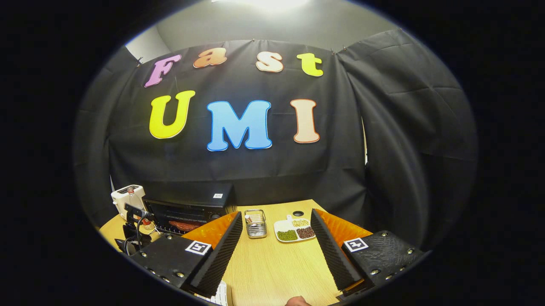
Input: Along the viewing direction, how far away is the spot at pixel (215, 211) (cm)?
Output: 34 centimetres.
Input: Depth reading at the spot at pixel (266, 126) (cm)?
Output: 69 centimetres.
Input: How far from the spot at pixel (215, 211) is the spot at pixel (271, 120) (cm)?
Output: 56 centimetres.
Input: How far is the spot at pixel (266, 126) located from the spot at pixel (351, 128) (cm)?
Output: 54 centimetres.
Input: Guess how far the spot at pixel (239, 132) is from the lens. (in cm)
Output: 67 centimetres.
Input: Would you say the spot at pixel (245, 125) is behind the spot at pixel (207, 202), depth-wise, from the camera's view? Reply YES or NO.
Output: YES.
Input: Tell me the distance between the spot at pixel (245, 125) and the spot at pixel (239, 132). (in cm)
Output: 5 centimetres.
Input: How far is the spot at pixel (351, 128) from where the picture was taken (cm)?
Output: 77 centimetres.
